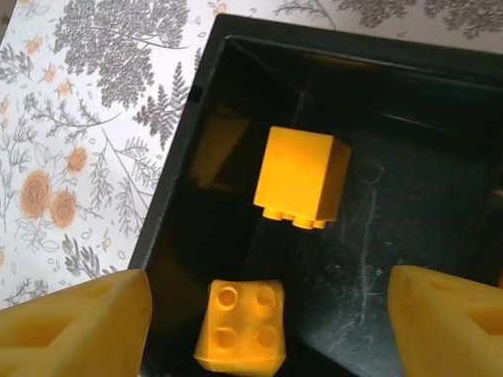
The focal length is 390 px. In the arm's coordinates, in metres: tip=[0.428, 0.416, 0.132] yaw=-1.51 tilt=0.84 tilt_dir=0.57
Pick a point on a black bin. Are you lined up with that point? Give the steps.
Black bin: pixel (444, 127)
Going straight down, the gripper lands at: (375, 263)
Offset right in the image ≈ 0.039 m
Offset up in the image ≈ 0.059 m
Image right, in the arm's axes = (cos(yaw), sin(yaw)) = (cos(-1.51), sin(-1.51)) = (0.061, -0.998)
Image up, in the arm's axes = (-sin(yaw), cos(yaw)) = (0.998, 0.061)
Move = offset right × image right + offset up × image up = 0.039 × (0.061, -0.998) + 0.059 × (0.998, 0.061) = (0.061, -0.035) m
Target = tip + move = (0.428, 0.416) + (0.061, -0.035) = (0.489, 0.381) m
Distance to move = √(0.061² + (-0.035)²) = 0.070 m
Lined up (within 0.02 m)? 0.070 ≥ 0.02, so no
